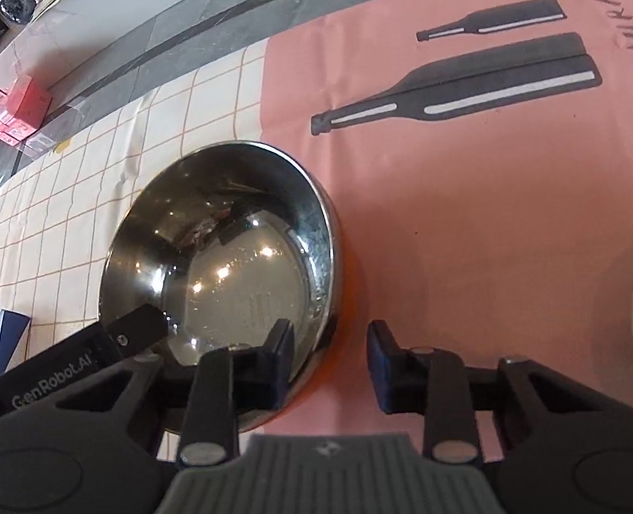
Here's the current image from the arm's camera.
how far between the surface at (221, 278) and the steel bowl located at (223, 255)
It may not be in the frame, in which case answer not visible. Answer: 1.0 cm
